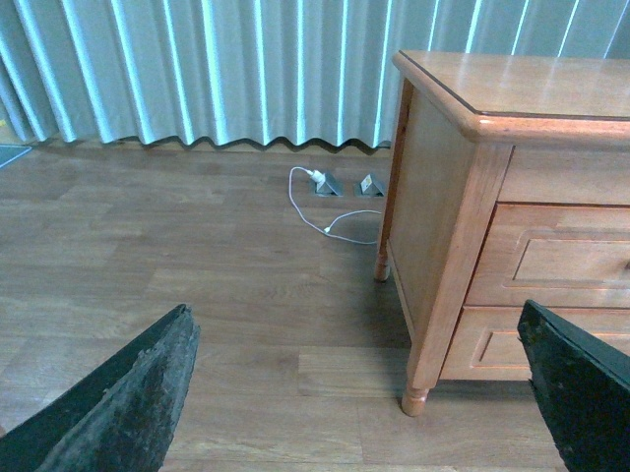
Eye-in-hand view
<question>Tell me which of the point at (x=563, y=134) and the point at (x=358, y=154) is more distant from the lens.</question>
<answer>point at (x=358, y=154)</answer>
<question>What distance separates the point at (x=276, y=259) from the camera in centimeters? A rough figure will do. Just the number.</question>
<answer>103</answer>
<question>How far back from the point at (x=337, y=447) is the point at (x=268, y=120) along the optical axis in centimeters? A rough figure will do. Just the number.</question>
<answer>97</answer>
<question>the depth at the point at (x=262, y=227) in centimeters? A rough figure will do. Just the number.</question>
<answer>116</answer>
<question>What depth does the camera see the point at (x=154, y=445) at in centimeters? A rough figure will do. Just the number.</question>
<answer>8</answer>
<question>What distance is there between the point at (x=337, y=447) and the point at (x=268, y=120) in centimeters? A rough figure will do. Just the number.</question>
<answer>129</answer>
